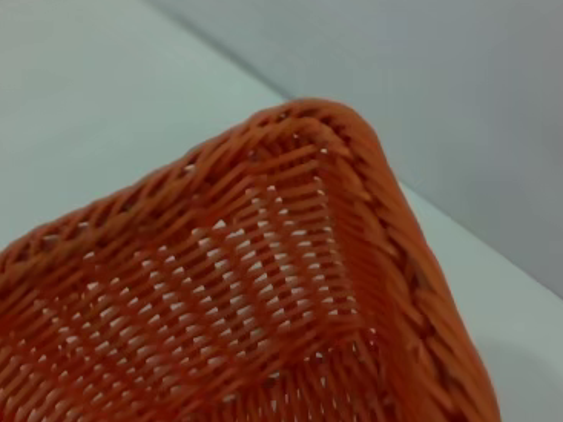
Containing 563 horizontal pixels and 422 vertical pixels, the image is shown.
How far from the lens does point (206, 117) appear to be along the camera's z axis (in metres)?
0.614

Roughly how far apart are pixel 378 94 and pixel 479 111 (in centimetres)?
9.0

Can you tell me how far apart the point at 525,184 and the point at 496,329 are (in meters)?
0.070

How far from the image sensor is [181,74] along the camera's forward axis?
661mm

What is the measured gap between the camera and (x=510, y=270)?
47.1 centimetres

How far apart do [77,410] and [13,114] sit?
298 mm

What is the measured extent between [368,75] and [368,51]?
18 millimetres

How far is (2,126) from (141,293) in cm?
28.0

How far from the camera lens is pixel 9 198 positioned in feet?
1.885

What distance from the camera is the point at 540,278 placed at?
45.8cm

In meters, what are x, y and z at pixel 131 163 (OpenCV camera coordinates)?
(-0.094, -0.030, 0.585)

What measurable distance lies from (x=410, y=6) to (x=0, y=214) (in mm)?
278

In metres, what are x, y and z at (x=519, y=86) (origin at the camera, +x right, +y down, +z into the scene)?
(0.100, -0.052, 0.395)

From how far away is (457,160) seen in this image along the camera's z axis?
1.545 ft

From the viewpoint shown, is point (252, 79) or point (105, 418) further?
point (252, 79)

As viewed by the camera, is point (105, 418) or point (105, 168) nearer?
point (105, 418)

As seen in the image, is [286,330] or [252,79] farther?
[252,79]

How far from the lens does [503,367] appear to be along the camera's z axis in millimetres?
423

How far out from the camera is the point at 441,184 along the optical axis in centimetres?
50.0

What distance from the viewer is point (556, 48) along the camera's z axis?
1.189ft

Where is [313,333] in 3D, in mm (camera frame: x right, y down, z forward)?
(15, 58, 437)
